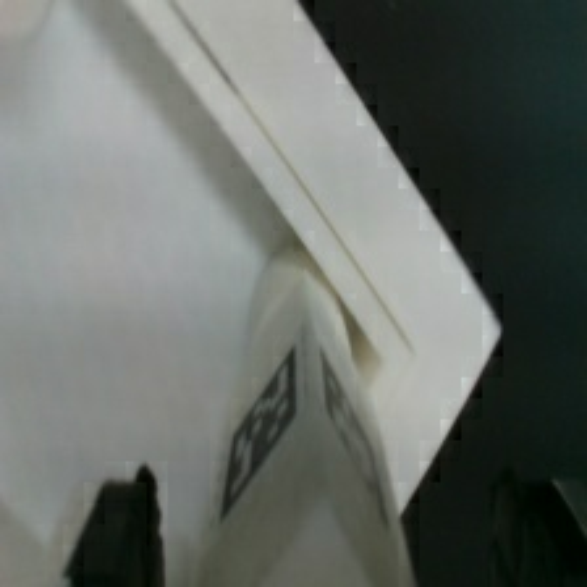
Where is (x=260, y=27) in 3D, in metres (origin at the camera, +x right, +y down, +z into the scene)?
(-0.010, -0.040, 0.112)

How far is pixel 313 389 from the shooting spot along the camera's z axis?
0.258ft

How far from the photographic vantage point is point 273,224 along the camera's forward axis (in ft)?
0.49

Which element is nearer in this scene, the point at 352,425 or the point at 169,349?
the point at 352,425

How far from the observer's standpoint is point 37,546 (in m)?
0.17

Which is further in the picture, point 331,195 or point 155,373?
point 155,373

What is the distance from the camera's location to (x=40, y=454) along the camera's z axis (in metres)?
0.16

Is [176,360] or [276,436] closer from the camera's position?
[276,436]

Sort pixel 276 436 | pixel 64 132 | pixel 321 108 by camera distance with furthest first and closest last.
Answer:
pixel 64 132
pixel 321 108
pixel 276 436

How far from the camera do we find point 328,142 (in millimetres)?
119

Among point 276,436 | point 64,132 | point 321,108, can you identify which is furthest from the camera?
point 64,132

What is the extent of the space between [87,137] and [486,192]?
0.14 m

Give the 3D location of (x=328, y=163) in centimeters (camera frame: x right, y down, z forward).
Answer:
(0.9, -2.0, 12.0)

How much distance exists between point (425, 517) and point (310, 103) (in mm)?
116

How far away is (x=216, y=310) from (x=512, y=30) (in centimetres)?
11.8

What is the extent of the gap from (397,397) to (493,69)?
2.90 inches

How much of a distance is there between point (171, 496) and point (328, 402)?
107 millimetres

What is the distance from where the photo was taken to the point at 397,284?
12.8 cm

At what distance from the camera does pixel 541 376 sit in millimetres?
169

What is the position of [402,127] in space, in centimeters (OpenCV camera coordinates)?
(3.7, -3.2, 14.7)

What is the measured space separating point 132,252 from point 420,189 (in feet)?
0.34

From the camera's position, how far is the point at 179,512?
168mm

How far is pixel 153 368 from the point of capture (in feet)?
0.51
